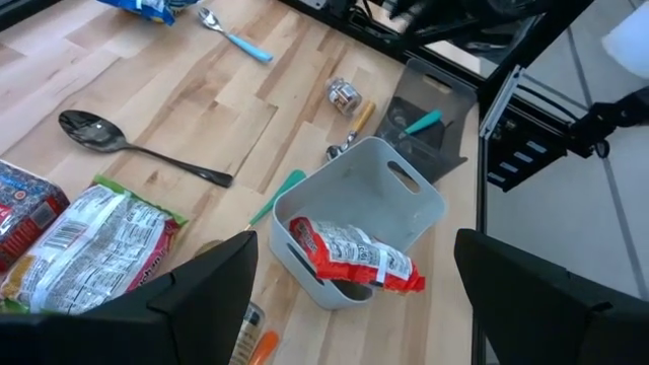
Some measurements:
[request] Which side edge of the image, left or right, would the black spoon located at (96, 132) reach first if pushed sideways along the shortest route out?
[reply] left
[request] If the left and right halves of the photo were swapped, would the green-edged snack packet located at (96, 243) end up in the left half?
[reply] no
